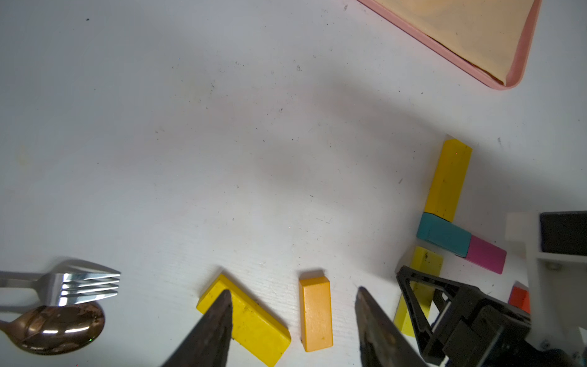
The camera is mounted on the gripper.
the flat yellow block at (x=246, y=322) to the point at (x=490, y=141) straight line: 14.2 in
the amber block at (x=316, y=314) distance to camera: 8.2 in
farther from lens, the point at (x=474, y=270) or the flat yellow block at (x=246, y=322): the point at (x=474, y=270)
the brown spoon at (x=60, y=328) camera depth: 6.6 in
viewer distance to the fork at (x=84, y=283): 6.8 in
